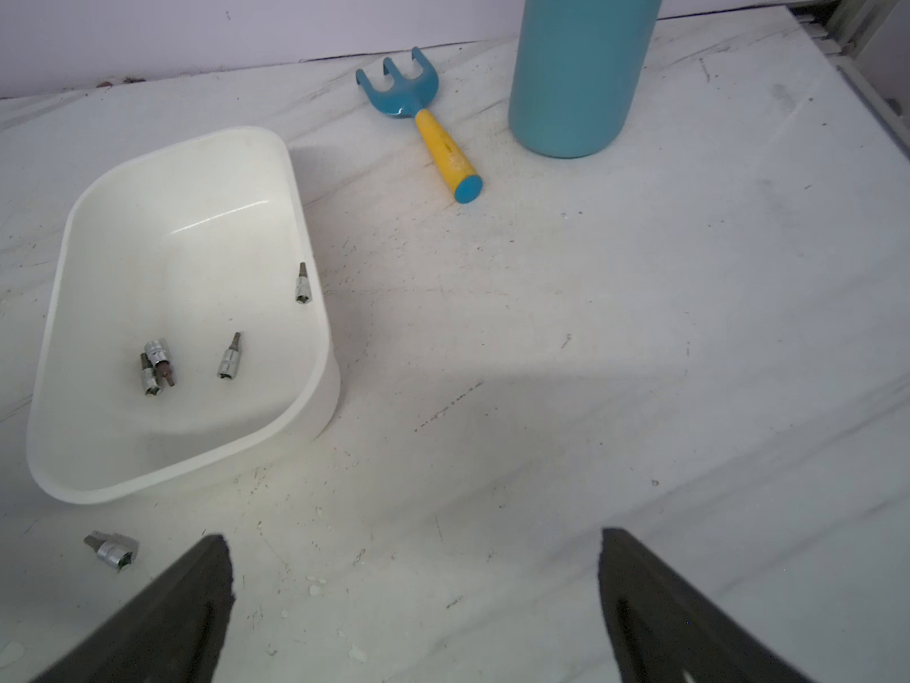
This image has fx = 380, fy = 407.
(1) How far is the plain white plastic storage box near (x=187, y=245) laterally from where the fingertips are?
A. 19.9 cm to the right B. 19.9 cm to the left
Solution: B.
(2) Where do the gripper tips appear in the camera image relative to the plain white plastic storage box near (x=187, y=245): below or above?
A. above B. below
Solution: B.
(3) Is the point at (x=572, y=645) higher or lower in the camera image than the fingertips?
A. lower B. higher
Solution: A.
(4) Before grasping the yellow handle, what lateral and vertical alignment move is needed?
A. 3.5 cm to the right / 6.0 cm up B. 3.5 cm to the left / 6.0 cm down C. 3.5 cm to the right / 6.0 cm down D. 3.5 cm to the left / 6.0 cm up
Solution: A.
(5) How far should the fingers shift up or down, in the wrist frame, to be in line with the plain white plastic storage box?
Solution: 0.2 cm up
